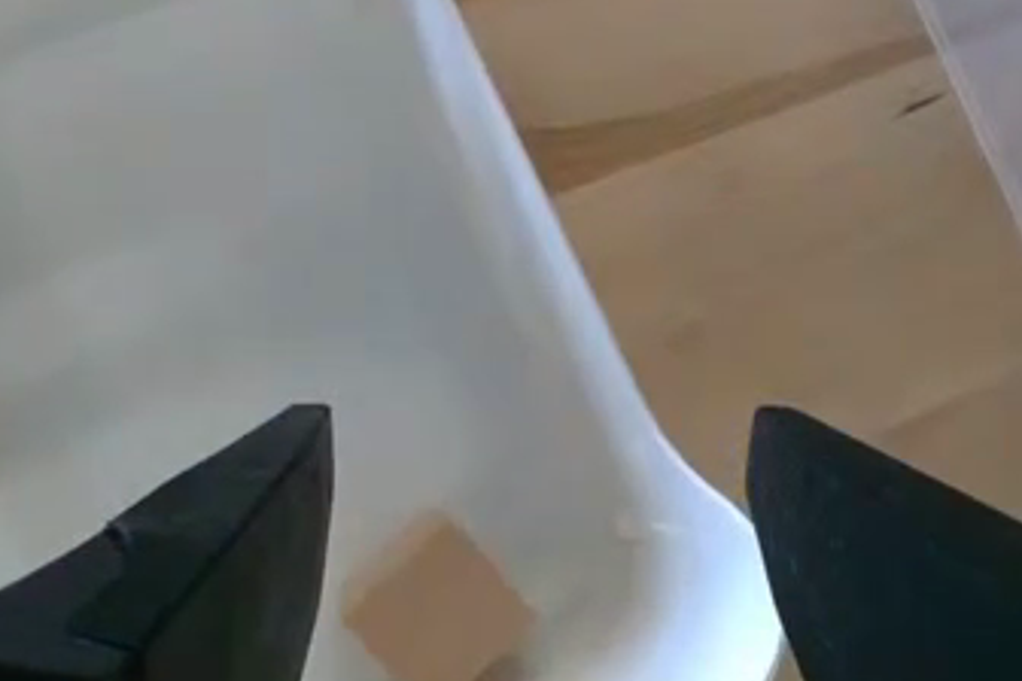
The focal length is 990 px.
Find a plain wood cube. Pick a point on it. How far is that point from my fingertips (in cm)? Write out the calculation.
Where the fingertips would meet: pixel (560, 458), depth ≈ 11.0 cm
Plain wood cube: pixel (439, 615), depth ≈ 22.1 cm
Forward = object depth - fingertip depth = 22.1 - 11.0 = 11.1 cm
Right of the fingertips ≈ -1.7 cm
Down from the fingertips ≈ 5.5 cm
Distance = √(forward² + right² + down²) = √(11.1² + (-1.7)² + 5.5²) = 12.5 cm
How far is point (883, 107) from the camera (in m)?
0.271
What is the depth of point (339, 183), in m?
0.245
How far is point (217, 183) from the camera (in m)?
0.241
